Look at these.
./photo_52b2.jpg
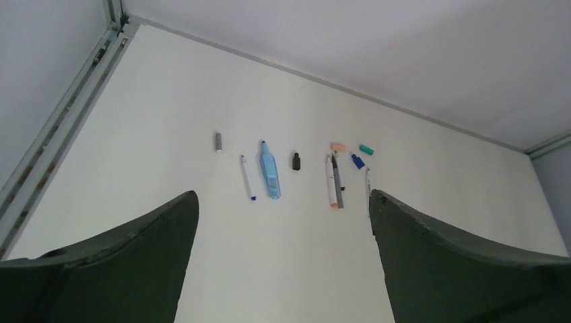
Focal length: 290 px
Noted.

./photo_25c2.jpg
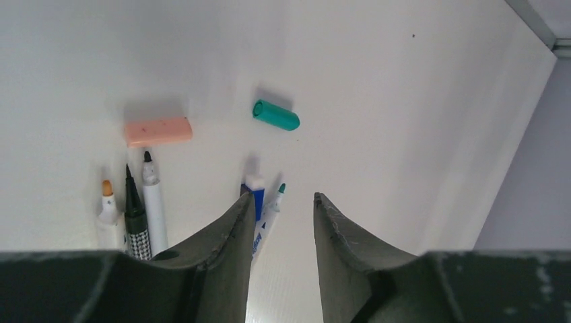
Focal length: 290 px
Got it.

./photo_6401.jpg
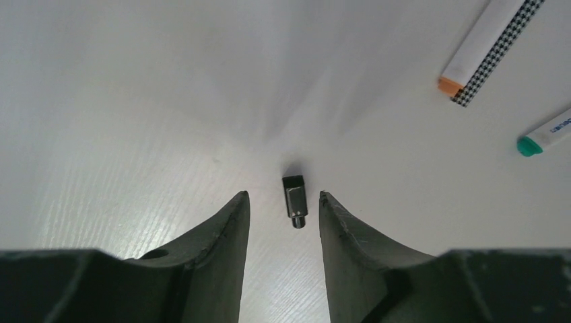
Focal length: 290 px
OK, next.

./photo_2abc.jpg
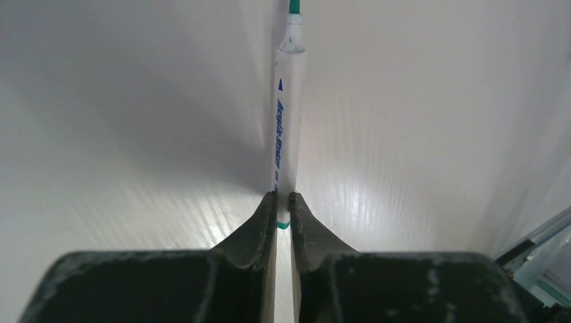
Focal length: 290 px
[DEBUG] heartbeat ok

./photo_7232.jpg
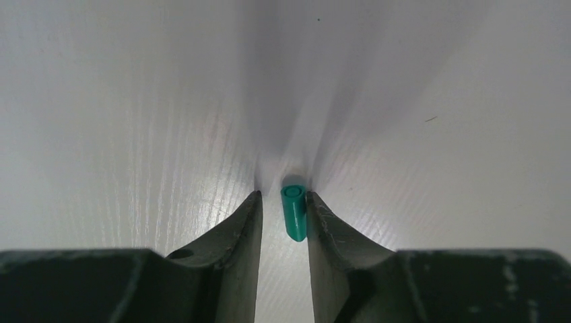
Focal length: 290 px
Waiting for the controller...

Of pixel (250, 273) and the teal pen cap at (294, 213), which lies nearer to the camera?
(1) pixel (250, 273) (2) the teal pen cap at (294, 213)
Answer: 1
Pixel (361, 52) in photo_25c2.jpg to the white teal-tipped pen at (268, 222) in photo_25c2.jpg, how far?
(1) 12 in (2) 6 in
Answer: 2
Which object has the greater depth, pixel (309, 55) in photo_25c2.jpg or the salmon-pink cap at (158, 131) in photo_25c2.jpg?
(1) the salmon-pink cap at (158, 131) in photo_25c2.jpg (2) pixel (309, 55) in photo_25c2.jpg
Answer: 2
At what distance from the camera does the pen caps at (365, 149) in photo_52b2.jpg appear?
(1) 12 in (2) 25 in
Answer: 2
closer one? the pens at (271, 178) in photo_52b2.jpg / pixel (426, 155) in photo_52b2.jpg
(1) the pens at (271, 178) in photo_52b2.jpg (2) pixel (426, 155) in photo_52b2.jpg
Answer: 1
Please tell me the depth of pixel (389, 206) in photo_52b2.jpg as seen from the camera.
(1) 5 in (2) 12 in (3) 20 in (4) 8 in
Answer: 1
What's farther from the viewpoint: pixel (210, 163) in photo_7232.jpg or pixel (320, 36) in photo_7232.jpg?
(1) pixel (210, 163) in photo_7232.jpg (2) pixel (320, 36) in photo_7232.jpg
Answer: 1
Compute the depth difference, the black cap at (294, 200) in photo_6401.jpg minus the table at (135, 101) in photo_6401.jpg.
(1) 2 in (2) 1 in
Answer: 2
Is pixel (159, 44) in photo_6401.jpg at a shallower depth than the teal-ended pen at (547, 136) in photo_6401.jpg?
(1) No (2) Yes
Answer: 2
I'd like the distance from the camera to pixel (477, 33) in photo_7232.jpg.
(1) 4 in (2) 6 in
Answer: 1
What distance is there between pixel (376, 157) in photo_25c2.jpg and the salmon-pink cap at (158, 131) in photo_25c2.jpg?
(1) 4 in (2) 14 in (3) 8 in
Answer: 3
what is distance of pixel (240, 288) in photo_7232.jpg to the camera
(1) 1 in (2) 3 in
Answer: 2
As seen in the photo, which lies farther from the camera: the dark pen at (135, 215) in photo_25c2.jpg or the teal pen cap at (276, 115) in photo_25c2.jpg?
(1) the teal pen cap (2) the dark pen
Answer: 1
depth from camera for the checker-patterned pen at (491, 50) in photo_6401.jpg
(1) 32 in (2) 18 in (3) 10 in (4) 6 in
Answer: 4
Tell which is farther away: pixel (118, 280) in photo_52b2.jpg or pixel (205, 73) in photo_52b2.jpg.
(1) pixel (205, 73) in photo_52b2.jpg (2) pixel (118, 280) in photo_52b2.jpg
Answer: 1
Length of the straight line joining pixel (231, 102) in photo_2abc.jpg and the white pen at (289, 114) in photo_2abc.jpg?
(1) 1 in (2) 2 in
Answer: 1
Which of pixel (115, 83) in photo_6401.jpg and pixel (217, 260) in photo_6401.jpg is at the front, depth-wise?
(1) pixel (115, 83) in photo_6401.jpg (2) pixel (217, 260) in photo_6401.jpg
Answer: 2
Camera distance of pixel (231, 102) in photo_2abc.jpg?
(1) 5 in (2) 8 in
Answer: 1
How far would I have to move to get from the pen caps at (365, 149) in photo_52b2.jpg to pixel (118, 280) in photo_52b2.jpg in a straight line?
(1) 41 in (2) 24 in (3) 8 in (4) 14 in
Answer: 2
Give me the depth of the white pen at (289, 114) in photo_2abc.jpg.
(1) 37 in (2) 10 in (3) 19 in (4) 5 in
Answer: 4
